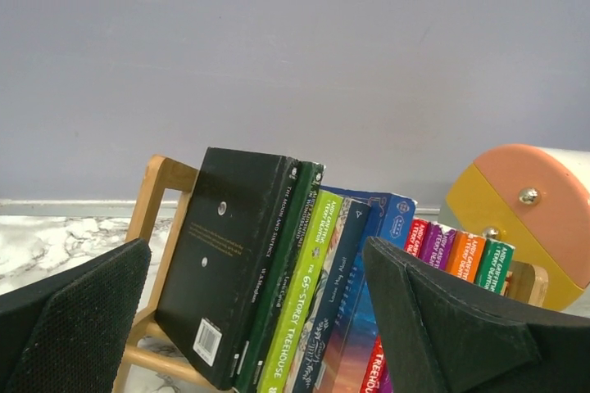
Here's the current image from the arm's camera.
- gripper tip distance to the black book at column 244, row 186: 0.204 m
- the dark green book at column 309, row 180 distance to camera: 0.312 m
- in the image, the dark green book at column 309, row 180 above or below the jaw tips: above
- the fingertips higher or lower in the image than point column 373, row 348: higher
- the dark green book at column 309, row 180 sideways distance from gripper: 0.040 m to the right
